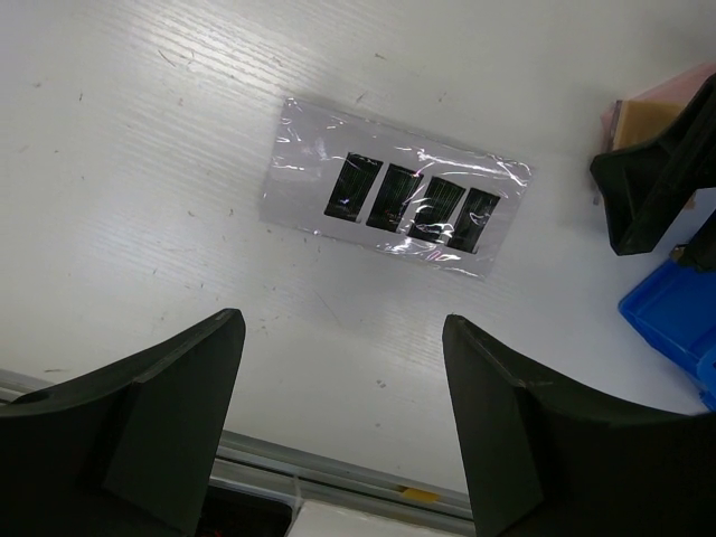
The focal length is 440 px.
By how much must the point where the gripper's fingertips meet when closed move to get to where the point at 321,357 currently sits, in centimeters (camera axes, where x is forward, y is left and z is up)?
(18.5, 2.2, -4.8)

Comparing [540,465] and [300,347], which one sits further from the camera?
[300,347]

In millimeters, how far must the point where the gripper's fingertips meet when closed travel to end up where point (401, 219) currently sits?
164

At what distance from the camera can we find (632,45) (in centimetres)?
27.5

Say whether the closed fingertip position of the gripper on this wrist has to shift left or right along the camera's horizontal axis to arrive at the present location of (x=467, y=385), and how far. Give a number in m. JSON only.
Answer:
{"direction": "right", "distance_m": 0.036}

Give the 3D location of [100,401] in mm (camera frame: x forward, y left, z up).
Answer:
(71, 42, -21)

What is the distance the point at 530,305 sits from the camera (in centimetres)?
33.5

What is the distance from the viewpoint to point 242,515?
1.228ft

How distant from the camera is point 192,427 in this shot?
0.353 feet

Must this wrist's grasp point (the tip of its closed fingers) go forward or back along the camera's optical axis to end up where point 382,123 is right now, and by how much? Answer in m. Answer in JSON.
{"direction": "forward", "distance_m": 0.129}

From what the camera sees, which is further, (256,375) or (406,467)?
(406,467)

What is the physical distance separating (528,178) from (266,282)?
0.19m

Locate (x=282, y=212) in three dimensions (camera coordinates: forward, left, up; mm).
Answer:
(292, 50, 40)

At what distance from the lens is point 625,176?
9.79 inches

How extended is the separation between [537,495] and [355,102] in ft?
0.81

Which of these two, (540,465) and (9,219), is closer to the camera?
(540,465)

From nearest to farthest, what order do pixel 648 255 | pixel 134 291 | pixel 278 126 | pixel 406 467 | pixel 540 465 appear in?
pixel 540 465 → pixel 278 126 → pixel 134 291 → pixel 648 255 → pixel 406 467

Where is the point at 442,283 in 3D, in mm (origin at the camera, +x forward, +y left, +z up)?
(322, -62, -8)

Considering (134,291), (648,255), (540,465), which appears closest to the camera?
(540,465)

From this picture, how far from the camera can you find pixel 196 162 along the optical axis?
0.28 m

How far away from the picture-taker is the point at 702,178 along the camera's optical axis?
0.20m

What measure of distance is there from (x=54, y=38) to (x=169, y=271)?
0.15 meters

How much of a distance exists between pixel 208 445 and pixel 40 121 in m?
0.25

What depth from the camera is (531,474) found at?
75 millimetres

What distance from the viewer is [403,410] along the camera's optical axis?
0.36 meters

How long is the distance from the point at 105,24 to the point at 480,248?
0.886 feet

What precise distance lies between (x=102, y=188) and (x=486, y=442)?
27.6 centimetres
